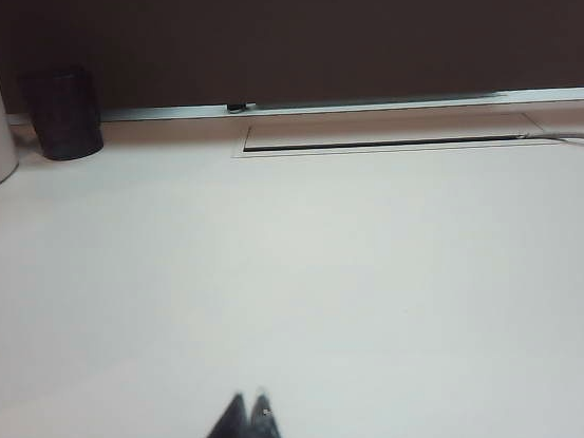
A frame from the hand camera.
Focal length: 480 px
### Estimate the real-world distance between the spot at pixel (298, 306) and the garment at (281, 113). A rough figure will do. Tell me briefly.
I don't see any garment in this image.

### How far into the scene is the spot at pixel (307, 79), counting from the camera? A rough figure will do. Tell me briefly.
The spot at pixel (307, 79) sits 0.63 meters from the camera.

### Depth to the spot at pixel (485, 137), please. A rough figure will do. Use a full sentence.
The distance between the lens and the spot at pixel (485, 137) is 0.54 meters.

### The dark cup and the spot at pixel (221, 411): which one is nearer to the camera? Use a full sentence.
When the dark cup and the spot at pixel (221, 411) are compared by distance to the camera, the closer is the spot at pixel (221, 411).

